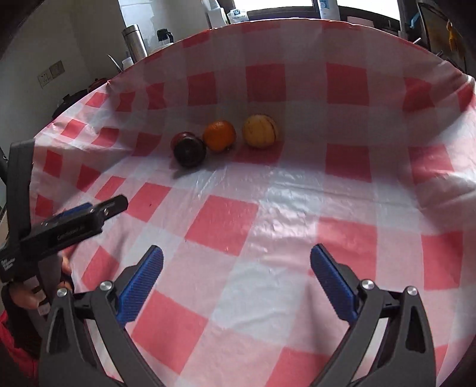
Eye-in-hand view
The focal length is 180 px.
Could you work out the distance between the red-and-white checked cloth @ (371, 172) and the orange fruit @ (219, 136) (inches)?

The distance is about 8 inches.

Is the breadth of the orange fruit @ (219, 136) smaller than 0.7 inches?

no

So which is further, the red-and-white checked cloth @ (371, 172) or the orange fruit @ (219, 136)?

The orange fruit is the more distant one.

